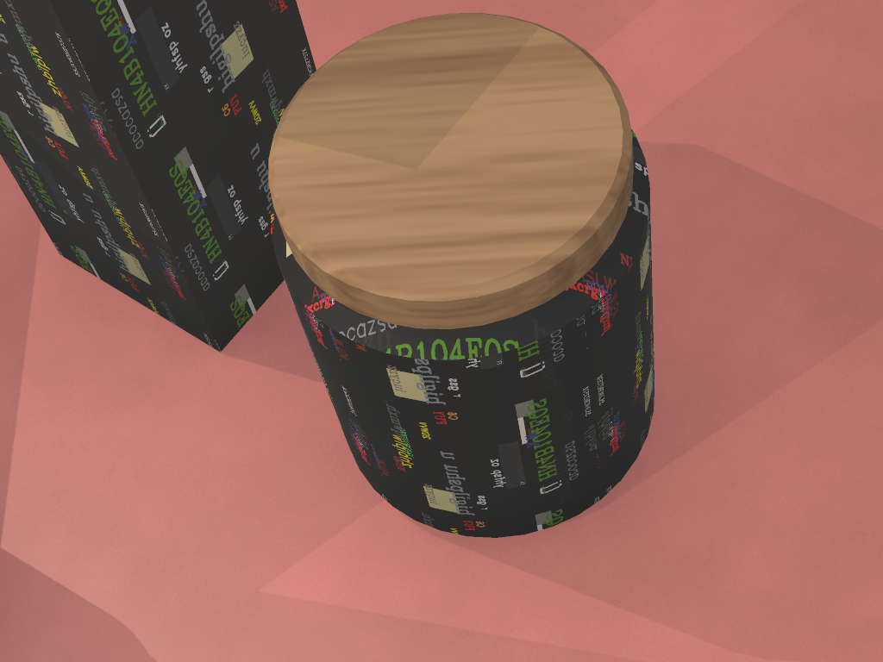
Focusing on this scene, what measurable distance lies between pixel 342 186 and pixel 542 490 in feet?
0.34

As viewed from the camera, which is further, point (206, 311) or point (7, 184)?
point (7, 184)

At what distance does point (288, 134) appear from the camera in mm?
346

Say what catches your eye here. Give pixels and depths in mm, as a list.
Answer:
- jar [472,267]: 319 mm

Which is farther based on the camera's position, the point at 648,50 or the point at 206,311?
the point at 648,50

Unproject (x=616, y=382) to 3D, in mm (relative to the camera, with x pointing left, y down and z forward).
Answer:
(-43, 13, 371)

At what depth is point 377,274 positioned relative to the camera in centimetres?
32.2

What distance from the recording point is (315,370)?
0.45 metres

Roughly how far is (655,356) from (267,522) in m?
0.12

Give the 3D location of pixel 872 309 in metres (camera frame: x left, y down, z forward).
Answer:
(-0.124, -0.006, 0.439)

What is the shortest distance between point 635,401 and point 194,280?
5.12 inches

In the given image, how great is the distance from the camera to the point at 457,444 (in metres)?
0.36

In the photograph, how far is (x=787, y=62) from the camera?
0.49 metres

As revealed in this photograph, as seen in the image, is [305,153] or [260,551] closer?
[305,153]

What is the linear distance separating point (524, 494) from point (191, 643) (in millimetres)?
101

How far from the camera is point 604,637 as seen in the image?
0.40 m

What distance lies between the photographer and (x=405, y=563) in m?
0.42

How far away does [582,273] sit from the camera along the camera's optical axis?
0.33 metres
